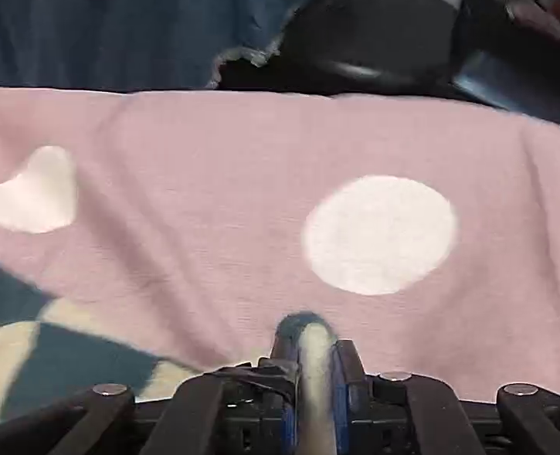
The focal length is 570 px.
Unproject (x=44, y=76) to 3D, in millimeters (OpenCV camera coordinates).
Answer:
(-350, -218, 779)

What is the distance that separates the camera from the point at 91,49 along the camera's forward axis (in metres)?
0.760

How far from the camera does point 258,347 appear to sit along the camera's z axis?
222 mm

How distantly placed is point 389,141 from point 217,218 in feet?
0.315

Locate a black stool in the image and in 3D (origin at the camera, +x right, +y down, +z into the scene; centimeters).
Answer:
[375,29], at (14.8, -31.3, 86.4)

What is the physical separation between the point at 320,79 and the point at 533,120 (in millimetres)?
565

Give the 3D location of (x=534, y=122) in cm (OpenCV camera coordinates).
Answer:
(13.3, -5.4, 27.6)

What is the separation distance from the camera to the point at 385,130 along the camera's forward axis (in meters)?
0.294

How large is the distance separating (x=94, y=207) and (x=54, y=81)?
23.38 inches

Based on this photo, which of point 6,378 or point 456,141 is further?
point 456,141

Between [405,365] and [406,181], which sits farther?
[406,181]

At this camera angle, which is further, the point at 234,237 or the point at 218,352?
the point at 234,237

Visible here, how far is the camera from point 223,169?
292 millimetres

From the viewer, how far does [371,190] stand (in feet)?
0.878

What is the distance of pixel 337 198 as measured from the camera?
0.268 meters

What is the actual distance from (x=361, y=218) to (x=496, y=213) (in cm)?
6.0

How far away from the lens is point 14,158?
315 mm

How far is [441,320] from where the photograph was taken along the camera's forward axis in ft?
0.679
